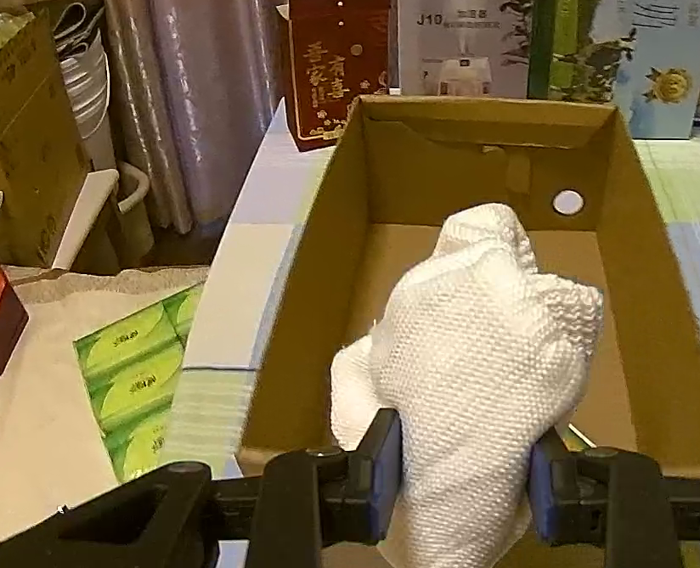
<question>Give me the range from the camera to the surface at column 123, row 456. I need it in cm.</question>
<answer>63.0 cm</answer>
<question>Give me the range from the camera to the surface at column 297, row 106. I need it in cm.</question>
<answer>65.0 cm</answer>
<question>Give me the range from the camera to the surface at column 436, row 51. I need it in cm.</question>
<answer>60.5 cm</answer>
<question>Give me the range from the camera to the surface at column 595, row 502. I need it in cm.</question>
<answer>9.3 cm</answer>
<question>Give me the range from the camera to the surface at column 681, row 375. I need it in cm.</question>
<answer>29.4 cm</answer>
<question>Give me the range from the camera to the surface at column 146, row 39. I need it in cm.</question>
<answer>152.1 cm</answer>
